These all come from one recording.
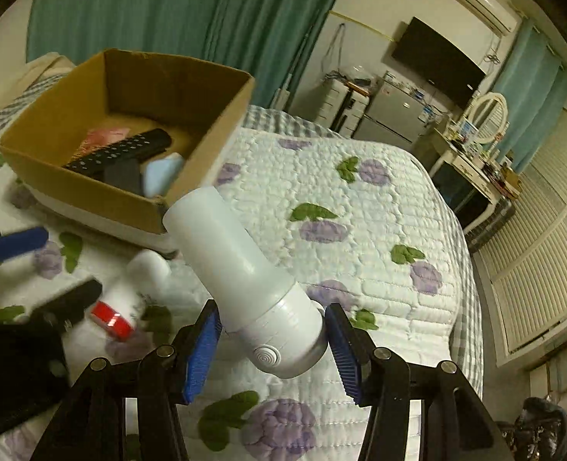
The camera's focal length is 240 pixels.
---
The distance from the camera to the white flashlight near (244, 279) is 9.6 centimeters.
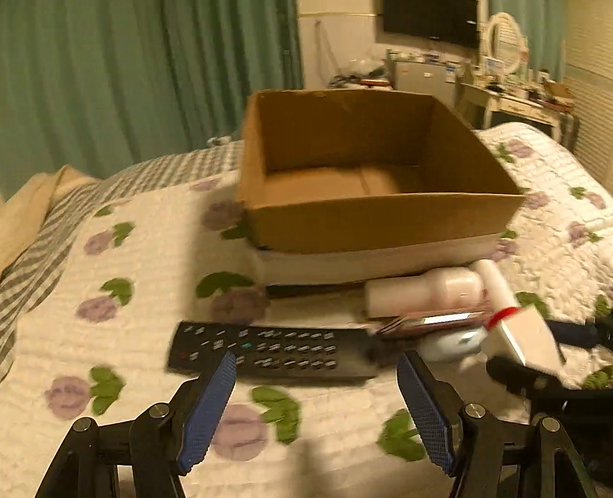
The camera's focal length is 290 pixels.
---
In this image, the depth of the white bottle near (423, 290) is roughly 21.1 centimeters.
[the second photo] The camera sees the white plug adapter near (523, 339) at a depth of 13.3 centimeters.
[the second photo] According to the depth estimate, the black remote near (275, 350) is 18.8 centimeters from the camera.
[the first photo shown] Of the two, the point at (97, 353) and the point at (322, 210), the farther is the point at (322, 210).
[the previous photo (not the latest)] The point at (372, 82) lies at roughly 127.3 centimeters from the camera.
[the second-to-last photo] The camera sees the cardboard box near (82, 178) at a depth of 10.8 centimeters.
